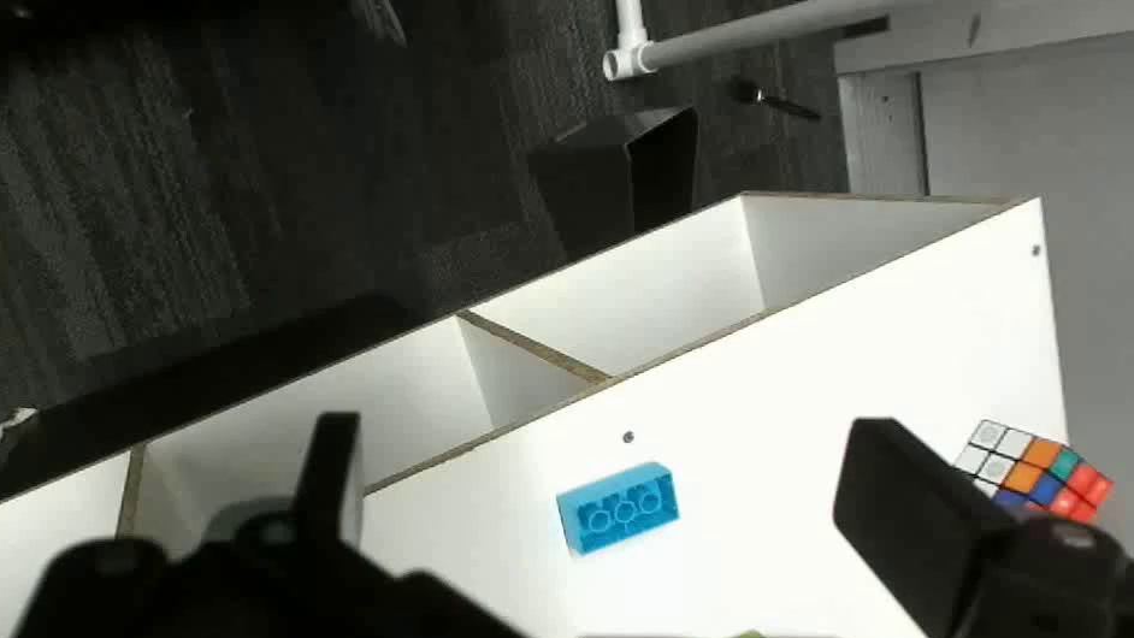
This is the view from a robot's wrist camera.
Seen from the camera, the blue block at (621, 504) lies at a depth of 511 mm.
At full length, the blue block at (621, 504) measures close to 70 mm.
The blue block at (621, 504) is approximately 37 mm in width.
